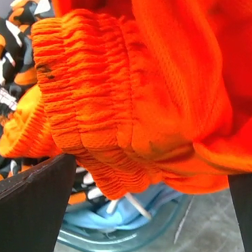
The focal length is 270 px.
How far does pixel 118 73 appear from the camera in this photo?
4.75 inches

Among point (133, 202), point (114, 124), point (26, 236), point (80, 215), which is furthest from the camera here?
point (80, 215)

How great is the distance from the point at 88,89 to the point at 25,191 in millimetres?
49

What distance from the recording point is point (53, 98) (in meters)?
0.125

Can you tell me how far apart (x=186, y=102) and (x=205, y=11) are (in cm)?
3.7

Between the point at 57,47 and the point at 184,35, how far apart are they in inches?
2.23

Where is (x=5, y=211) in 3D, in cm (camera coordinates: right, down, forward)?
(-3.8, 2.7, 9.0)

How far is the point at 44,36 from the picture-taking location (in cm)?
12.4

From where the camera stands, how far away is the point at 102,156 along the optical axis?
130 millimetres

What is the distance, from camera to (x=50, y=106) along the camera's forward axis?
0.126 metres

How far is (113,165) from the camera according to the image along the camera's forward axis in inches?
5.34

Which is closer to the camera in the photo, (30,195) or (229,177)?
(30,195)

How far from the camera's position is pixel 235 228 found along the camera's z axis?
12.41 inches

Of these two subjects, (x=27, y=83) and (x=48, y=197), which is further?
(x=27, y=83)

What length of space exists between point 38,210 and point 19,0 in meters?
0.580

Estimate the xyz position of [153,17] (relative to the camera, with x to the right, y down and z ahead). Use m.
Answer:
(0.011, -0.043, 0.104)

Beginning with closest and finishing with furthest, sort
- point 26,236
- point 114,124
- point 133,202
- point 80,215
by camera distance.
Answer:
1. point 26,236
2. point 114,124
3. point 133,202
4. point 80,215

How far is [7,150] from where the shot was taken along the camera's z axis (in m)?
0.285

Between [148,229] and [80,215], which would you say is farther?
[80,215]

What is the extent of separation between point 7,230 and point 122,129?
59 mm

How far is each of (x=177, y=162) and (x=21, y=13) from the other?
0.317m

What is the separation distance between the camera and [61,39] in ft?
0.405

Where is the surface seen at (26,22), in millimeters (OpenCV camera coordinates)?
(-123, -129, 346)
